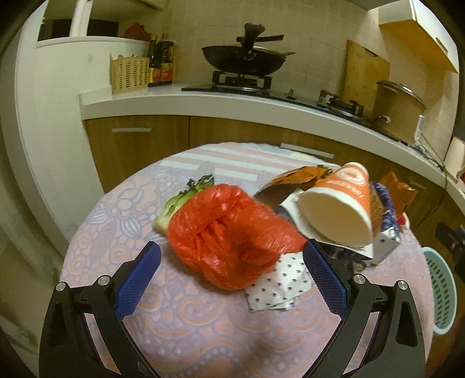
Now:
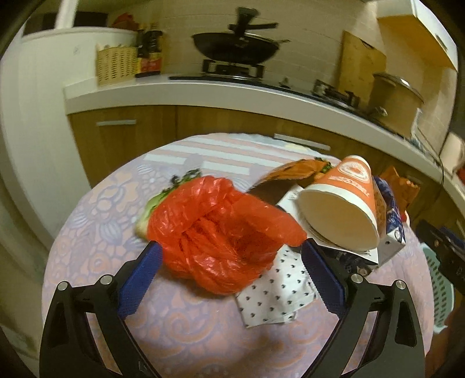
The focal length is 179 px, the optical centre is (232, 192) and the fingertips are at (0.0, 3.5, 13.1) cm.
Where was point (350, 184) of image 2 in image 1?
[345, 187]
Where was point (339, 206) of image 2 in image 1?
[335, 207]
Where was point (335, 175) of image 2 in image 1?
[333, 179]
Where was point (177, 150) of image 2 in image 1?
[190, 158]
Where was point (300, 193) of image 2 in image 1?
[300, 195]
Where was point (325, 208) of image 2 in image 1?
[323, 209]
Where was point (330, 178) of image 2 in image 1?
[327, 182]
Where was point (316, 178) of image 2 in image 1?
[316, 182]
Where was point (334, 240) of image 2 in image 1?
[332, 237]
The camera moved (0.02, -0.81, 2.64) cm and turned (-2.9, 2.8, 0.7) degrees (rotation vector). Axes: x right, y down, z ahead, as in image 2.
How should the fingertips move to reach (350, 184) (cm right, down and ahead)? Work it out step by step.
In image 1: (345, 187)
Lens distortion: significant, but it mostly cancels in the depth
With the camera's turn undone = (345, 187) rotated by (2.9, -2.8, -0.7) degrees = (333, 177)
Disparity in x = 333 - 350 = -17 px
Pixels from centre = 333 - 232 = 101 px
Depth = (focal length * move right - pixels from centre * move ahead) / disparity = (179 * 0.02 - 101 * 2.64) / (-17) = (3.58 - 266.64) / (-17) = -263.06 / (-17) = 15.5 cm
Right of the camera: about 12.1 cm
Down from the camera: about -0.8 cm
From the fingertips = (right, down, depth) - fingertips = (12.1, -0.8, 15.5) - (0.0, 3.5, 13.1) = (12.1, -4.3, 2.4) cm
Between the fingers? no
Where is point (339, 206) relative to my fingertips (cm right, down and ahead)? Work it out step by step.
In image 1: (335, 207)
Lens distortion: too large to triangulate
Estimated depth: about 13.6 cm
Right of the camera: about 9.4 cm
Down from the camera: about 1.2 cm
From the fingertips = (right, down, depth) - fingertips = (9.4, 1.2, 13.6) - (0.0, 3.5, 13.1) = (9.4, -2.3, 0.5) cm
Between the fingers? no
